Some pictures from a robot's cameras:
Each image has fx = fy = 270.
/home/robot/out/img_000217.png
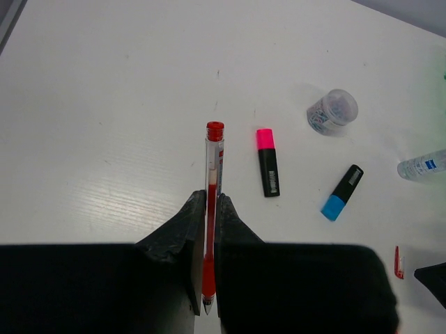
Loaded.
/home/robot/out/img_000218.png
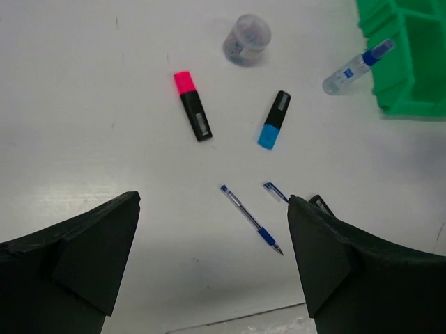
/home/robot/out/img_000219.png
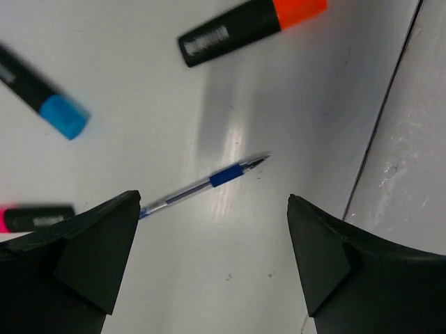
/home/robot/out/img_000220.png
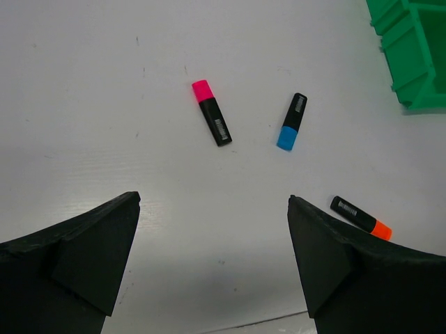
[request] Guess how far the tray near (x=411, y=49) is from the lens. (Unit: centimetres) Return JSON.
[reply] {"answer_cm": 48.3}
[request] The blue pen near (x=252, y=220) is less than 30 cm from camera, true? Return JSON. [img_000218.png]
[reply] {"answer": false}
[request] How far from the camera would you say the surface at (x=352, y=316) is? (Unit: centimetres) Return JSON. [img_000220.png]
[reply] {"answer_cm": 7.6}
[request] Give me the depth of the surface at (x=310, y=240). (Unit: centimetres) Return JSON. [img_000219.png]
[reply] {"answer_cm": 10.8}
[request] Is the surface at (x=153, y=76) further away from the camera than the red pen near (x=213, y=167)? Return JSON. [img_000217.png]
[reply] {"answer": true}
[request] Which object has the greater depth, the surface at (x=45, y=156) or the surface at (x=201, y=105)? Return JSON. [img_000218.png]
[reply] {"answer": "surface at (x=201, y=105)"}
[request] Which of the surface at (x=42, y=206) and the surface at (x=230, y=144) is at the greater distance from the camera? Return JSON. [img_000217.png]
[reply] {"answer": "surface at (x=230, y=144)"}
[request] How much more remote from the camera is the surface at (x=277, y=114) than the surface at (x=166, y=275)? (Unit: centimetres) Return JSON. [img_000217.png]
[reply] {"answer_cm": 40.3}
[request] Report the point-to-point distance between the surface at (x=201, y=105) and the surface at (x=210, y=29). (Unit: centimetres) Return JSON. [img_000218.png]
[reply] {"answer_cm": 14.4}
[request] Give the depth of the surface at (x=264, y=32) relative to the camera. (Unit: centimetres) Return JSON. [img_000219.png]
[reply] {"answer_cm": 18.9}
